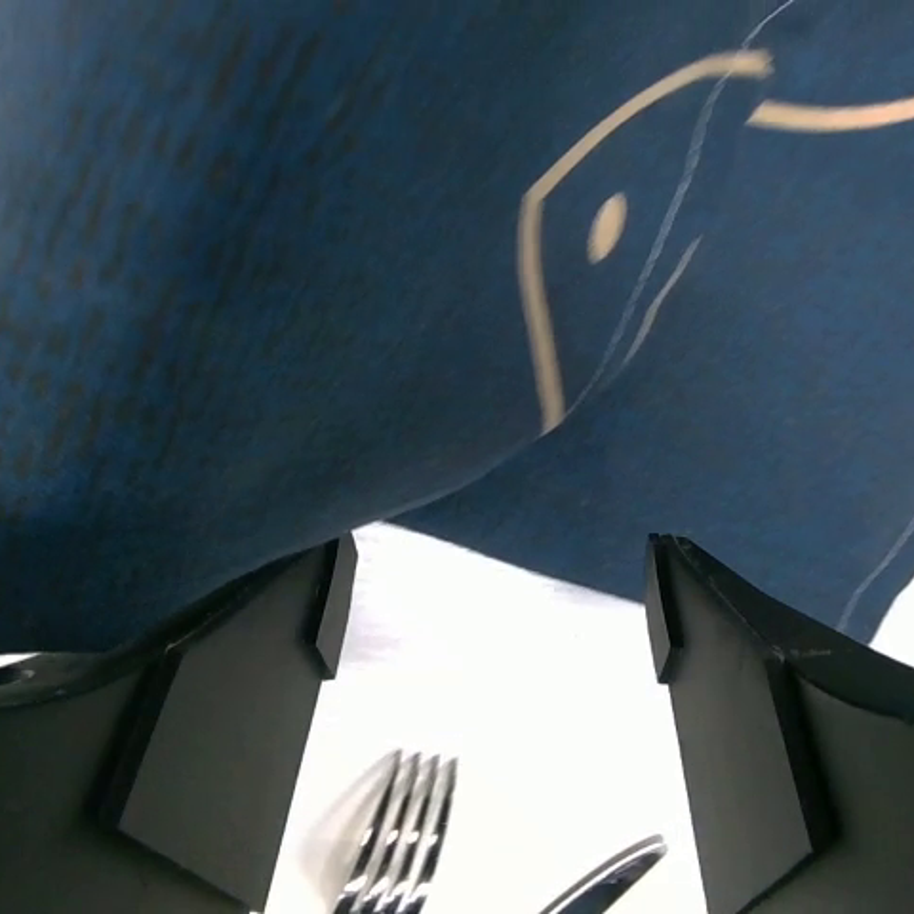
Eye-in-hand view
Find the distance between the fork near column 406, row 829 and the camera.
22.1 centimetres
The fork near column 406, row 829: left or right of the hand?
left
